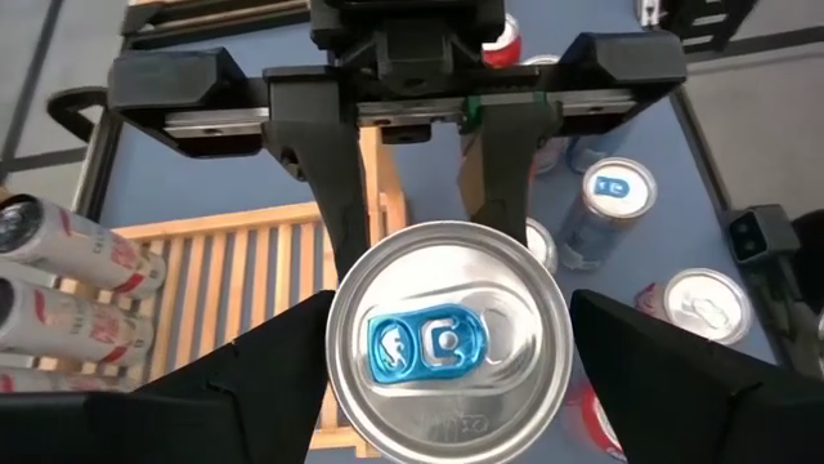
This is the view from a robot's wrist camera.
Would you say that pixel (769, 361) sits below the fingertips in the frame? Yes.
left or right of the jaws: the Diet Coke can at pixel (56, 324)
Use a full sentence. Aligning the TCP with the Diet Coke can at pixel (56, 324) requires a shift to the left.
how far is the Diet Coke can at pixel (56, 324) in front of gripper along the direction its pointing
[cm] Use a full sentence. The forward offset of the Diet Coke can at pixel (56, 324) from the gripper's fingertips along the gripper's pointing direction is 20.0 cm.
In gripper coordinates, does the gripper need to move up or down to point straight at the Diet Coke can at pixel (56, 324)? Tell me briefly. Go down.
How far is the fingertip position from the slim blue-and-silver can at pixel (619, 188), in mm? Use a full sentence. Measured at the fingertips, my distance to the slim blue-and-silver can at pixel (619, 188) is 259 mm.
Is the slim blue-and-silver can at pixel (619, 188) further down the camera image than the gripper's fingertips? No.
